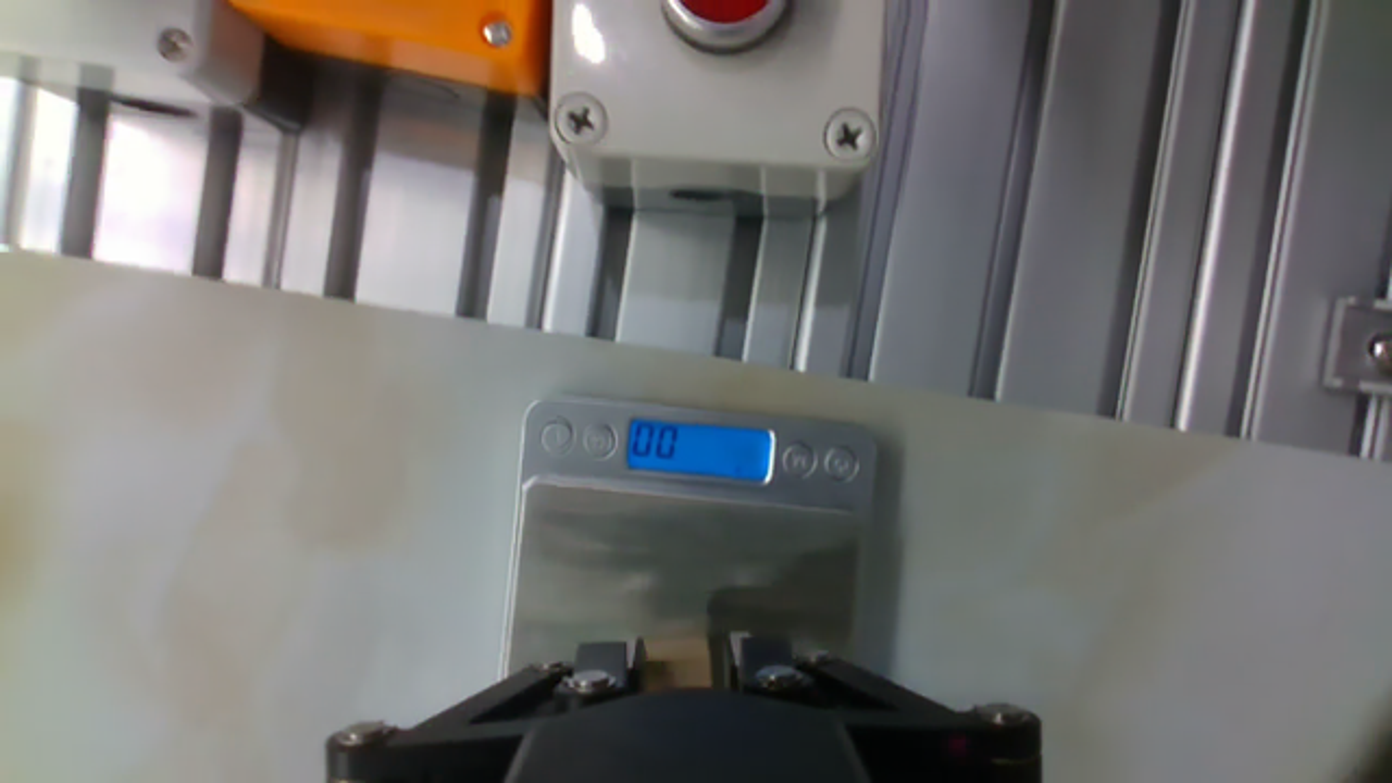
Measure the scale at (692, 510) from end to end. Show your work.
True span ~ 9.8 cm
Edges: (519, 533), (857, 561)
Apparent span = sqrt((857 - 519)**2 + (561 - 533)**2) = 339 px
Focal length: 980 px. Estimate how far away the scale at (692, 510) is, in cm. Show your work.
Distance from the camera = focal length * true span / apparent span = 980 * 9.8 / 339 = 28.3 cm
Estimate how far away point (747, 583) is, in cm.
28.4
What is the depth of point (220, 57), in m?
0.23
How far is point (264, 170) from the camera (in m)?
0.29
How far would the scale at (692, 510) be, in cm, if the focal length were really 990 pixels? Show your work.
Distance from the camera = focal length * true span / apparent span = 990 * 9.8 / 339 = 28.6 cm
